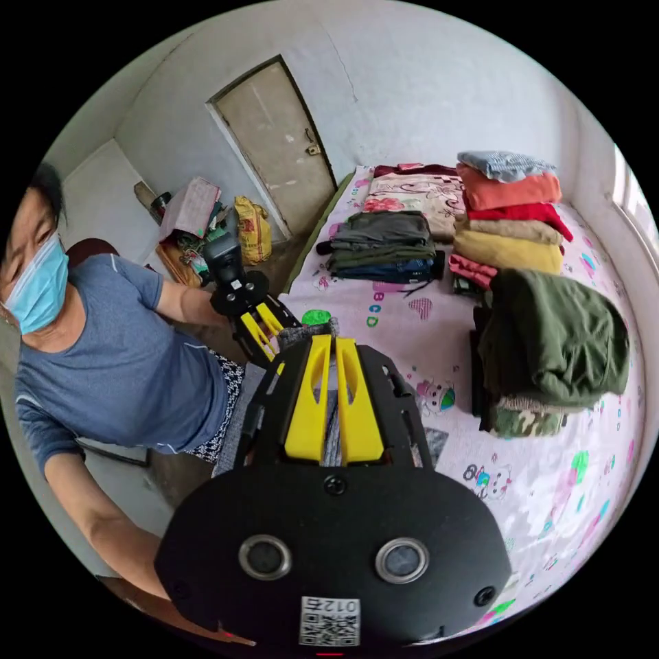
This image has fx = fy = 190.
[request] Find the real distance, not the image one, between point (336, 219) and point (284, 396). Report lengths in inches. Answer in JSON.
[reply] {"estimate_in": 55.3}
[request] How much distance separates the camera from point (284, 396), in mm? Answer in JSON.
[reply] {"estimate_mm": 77}
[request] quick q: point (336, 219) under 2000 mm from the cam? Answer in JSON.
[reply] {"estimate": true}
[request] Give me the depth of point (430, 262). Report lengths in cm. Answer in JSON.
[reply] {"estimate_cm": 71.5}
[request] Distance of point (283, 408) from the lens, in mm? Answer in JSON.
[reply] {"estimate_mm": 72}
